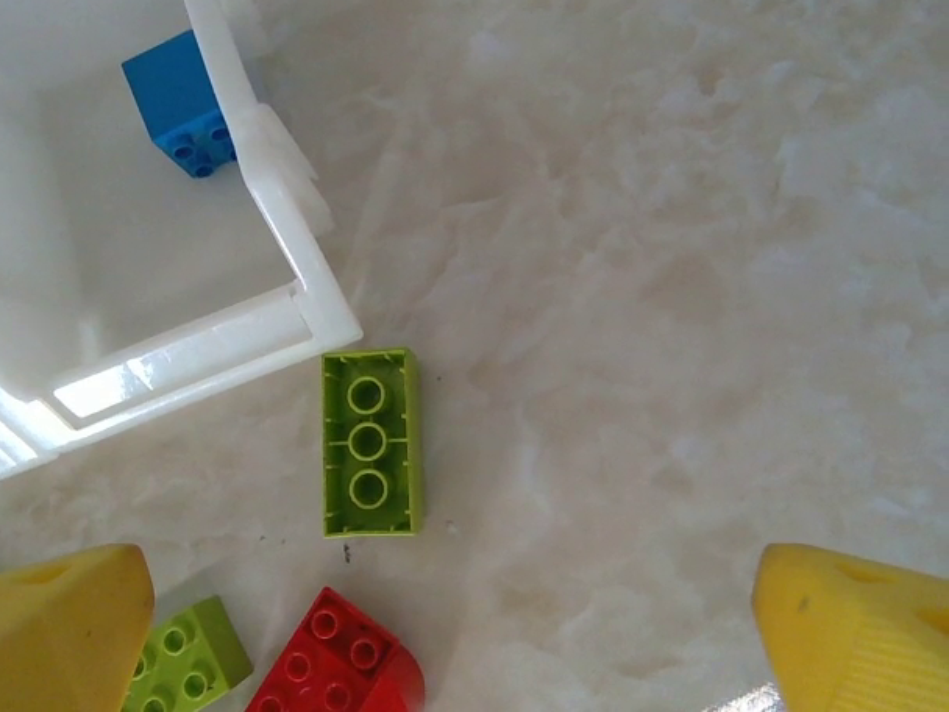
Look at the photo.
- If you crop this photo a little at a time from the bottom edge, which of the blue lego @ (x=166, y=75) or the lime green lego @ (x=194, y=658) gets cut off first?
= the lime green lego
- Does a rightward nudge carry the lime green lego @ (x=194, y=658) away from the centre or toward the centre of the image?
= toward the centre
